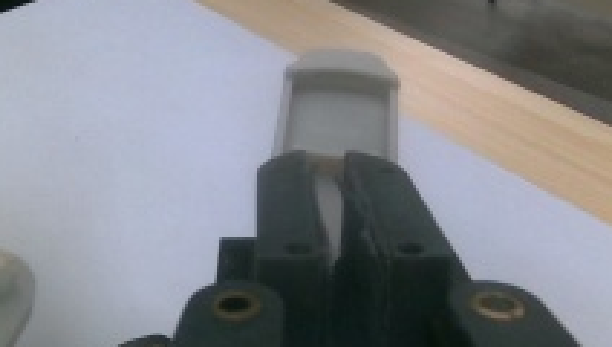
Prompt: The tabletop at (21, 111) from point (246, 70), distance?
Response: 126 millimetres

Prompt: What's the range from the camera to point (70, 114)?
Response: 328 millimetres

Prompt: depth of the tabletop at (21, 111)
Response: 329 millimetres

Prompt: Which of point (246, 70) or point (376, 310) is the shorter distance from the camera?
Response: point (376, 310)

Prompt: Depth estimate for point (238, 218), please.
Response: 277 millimetres

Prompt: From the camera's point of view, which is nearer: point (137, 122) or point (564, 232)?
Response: point (564, 232)

